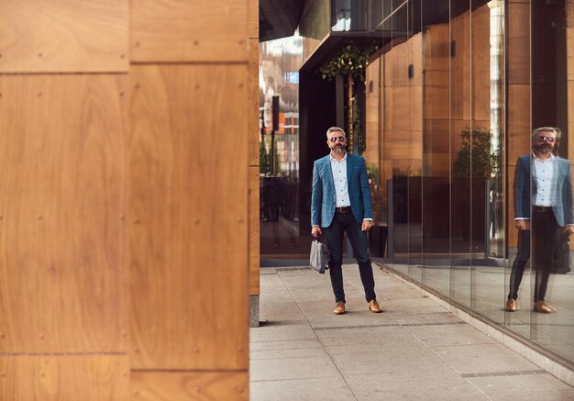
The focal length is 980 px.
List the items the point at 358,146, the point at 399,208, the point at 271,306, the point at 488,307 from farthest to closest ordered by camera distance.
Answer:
1. the point at 358,146
2. the point at 399,208
3. the point at 271,306
4. the point at 488,307

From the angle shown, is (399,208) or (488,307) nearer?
(488,307)

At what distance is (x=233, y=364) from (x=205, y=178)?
2.79ft

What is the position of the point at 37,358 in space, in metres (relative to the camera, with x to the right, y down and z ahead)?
(-1.16, 0.73, 4.54)

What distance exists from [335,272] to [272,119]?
7859 millimetres

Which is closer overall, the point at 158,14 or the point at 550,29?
the point at 158,14

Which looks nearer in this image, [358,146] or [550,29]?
[550,29]

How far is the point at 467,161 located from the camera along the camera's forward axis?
988cm

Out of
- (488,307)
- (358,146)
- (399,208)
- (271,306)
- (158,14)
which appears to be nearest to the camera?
(158,14)

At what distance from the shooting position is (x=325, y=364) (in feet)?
24.8

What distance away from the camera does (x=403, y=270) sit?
526 inches

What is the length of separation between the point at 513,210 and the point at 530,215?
16.8 inches

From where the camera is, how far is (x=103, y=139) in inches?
176

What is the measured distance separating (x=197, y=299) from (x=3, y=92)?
1298 millimetres

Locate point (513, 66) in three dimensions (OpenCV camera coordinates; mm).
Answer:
(1871, -1108, 8117)

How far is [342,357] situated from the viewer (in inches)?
309

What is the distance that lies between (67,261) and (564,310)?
3.86 meters

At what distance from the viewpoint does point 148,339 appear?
444cm

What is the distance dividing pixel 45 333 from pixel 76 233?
48 cm

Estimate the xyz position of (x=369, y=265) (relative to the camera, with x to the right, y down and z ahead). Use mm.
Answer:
(871, 691, 10414)

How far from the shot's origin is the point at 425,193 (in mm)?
11969

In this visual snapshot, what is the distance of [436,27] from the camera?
37.5ft

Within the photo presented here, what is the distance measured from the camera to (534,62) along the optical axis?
298 inches
